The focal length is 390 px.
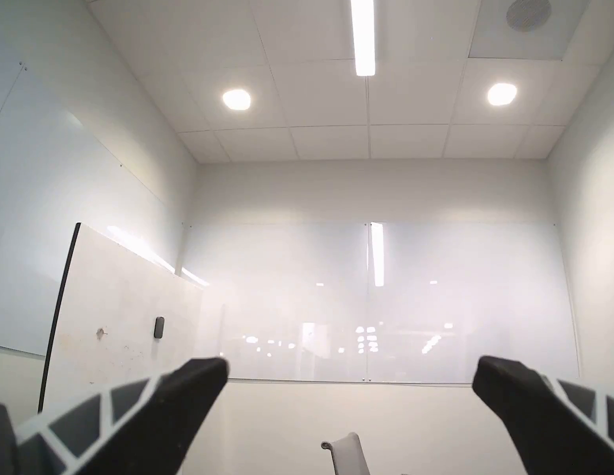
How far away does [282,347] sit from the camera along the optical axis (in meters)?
2.800

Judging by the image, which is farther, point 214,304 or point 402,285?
point 214,304

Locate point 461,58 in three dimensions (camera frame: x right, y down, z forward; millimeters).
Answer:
(922, -1105, 2222)

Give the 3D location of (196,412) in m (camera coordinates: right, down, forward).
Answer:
(-0.028, 0.043, 0.092)

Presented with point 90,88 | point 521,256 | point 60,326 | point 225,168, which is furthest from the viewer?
point 225,168

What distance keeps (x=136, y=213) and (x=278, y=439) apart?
182.7 centimetres

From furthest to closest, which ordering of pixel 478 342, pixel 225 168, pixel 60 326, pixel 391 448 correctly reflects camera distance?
pixel 225 168, pixel 478 342, pixel 391 448, pixel 60 326

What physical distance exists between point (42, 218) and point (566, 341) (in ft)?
10.867

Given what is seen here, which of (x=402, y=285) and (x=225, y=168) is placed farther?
(x=225, y=168)

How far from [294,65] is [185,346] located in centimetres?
198.9

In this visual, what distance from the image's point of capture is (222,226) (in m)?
3.313

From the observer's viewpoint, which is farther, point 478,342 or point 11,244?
point 478,342

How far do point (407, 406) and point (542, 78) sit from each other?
2364 millimetres

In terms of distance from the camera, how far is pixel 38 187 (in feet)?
6.104

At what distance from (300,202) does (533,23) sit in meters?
2.090

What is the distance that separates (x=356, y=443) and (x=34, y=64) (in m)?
2.502

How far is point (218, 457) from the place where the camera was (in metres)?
2.572

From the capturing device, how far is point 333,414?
2.538 m

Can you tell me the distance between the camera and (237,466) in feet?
8.276

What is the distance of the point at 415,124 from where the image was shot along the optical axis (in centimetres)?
283.3

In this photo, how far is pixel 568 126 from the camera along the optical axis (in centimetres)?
257.1

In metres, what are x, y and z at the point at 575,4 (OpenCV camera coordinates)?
(1.402, -1.273, 1.737)

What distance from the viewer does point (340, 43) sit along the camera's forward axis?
224.1 centimetres
